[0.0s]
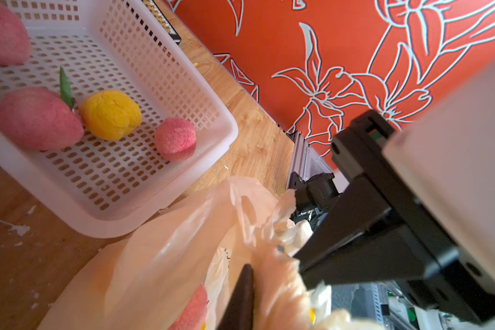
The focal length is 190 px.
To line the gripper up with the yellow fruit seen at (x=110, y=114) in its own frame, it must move 3.0 centimeters up.
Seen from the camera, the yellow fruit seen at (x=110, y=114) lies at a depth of 25.5 centimeters.
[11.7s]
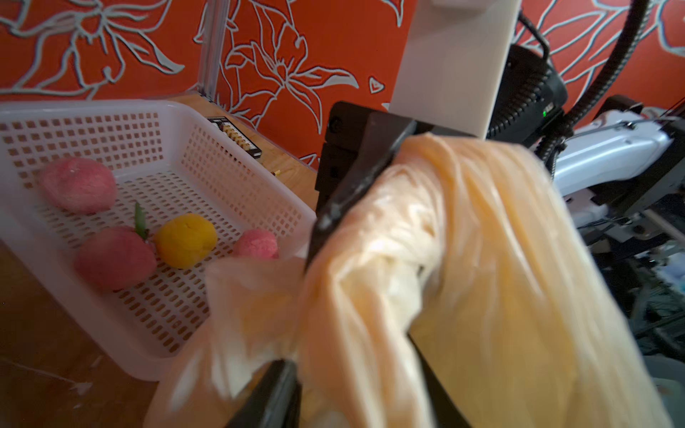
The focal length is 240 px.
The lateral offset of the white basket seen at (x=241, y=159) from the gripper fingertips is 17.7 centimeters to the left.
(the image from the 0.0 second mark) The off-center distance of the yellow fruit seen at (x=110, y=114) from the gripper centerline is 20.3 centimeters to the left.
